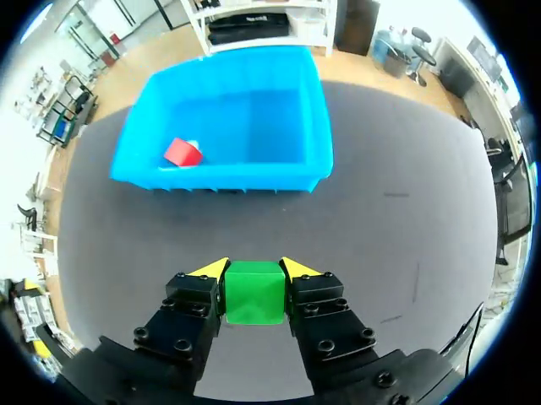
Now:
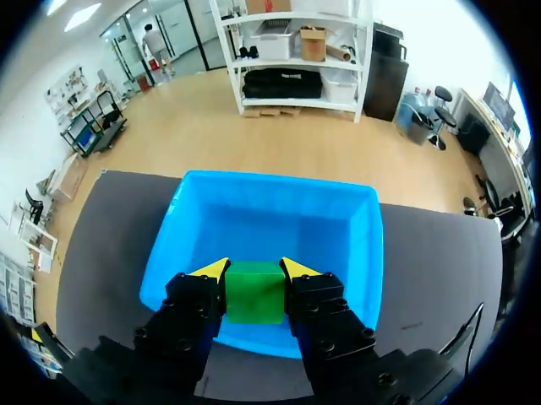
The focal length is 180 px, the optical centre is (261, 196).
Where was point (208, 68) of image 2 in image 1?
[171, 28]
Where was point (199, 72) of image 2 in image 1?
[163, 33]
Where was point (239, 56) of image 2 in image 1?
[201, 7]
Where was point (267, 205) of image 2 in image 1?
[220, 86]
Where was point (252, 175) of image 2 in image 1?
[202, 60]
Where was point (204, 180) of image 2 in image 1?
[166, 77]
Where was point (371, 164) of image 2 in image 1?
hidden
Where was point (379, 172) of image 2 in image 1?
hidden
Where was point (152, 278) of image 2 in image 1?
[122, 156]
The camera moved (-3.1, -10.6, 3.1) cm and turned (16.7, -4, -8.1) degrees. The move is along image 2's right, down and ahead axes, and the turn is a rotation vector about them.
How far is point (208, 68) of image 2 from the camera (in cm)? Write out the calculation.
Match in image 1: (171, 28)
Lens distortion: too large to triangulate
Depth ≈ 246.7 cm
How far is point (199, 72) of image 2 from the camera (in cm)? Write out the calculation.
Match in image 1: (163, 33)
Lens distortion: too large to triangulate
Depth ≈ 255.5 cm
